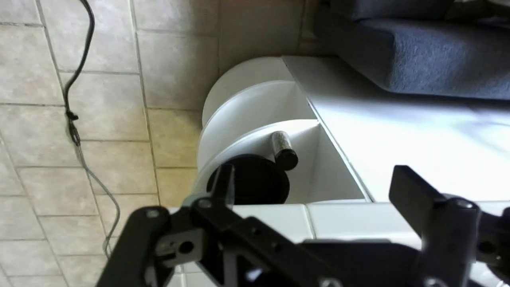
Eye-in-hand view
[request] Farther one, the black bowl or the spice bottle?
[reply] The black bowl
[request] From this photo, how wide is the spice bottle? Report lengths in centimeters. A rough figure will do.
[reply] 4 centimeters
